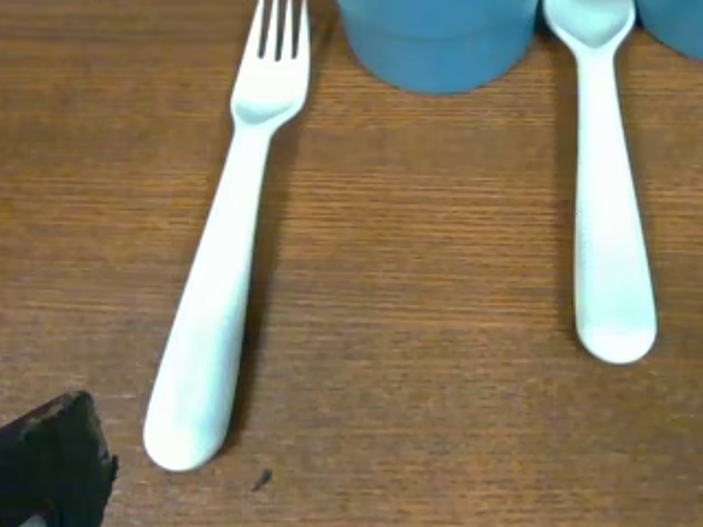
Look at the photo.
Question: To aim at the spoon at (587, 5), where should the TCP go, across and up or down?
Answer: 4.8 cm to the right and 1.4 cm up

Question: The spoon — how far ahead of the fingertips along the approach axis?
Answer: 18.6 cm

Question: Relative to the hand, does the fork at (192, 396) fall on the left or right?
Answer: Left

